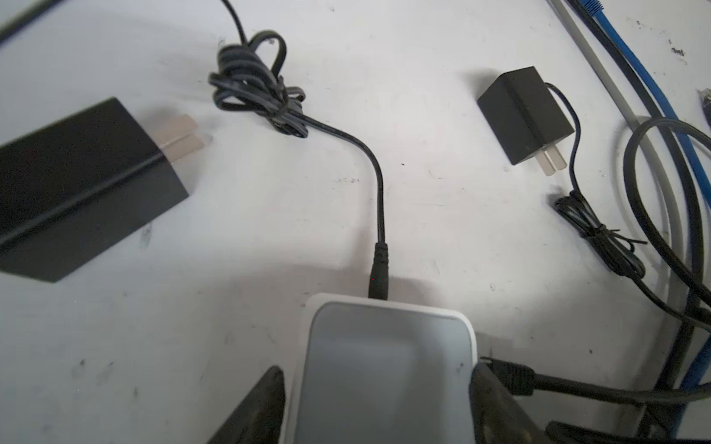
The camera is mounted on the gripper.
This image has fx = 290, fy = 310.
Q: distance pixel x=654, y=189 and pixel x=554, y=236
(in mm)
A: 130 mm
Q: How far is pixel x=179, y=284 from where the picture was taken, in mm?
A: 116 mm
Q: Pixel x=694, y=185 and pixel x=65, y=230: which one is nearer to the camera?
A: pixel x=65, y=230
Q: Who's farther from the camera here, pixel x=324, y=390 or pixel x=241, y=316?
A: pixel x=241, y=316
Q: Based on this photo, what's the distance between pixel x=241, y=316 and pixel x=324, y=390, in mm?
A: 43 mm
Q: From the camera, how far is pixel x=554, y=236, in mm?
A: 173 mm
Q: distance camera pixel x=654, y=189
(in mm)
A: 218 mm
Q: Pixel x=65, y=230 is how far from pixel x=694, y=185, in mm?
A: 395 mm
